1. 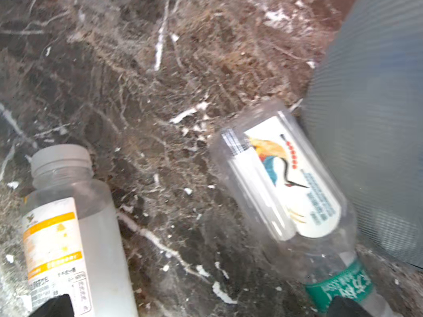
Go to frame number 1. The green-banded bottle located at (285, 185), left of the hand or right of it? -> Right.
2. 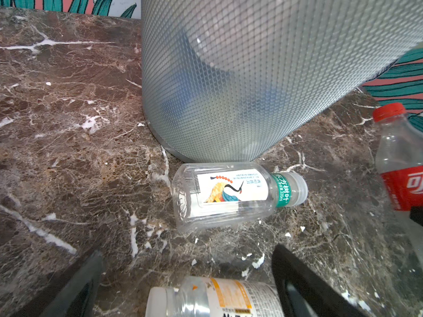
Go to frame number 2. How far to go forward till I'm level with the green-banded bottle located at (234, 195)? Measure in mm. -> About 74 mm.
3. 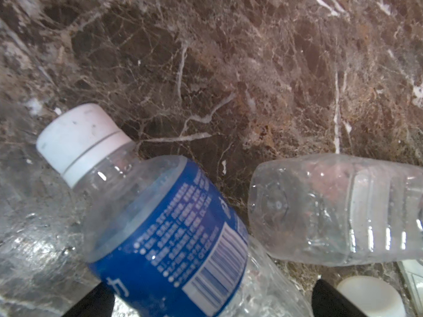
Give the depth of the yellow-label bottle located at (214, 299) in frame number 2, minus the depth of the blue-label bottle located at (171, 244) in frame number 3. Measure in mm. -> 63 mm.
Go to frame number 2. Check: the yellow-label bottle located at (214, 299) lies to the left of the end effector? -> No.
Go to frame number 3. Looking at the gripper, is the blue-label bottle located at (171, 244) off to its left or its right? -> Left.
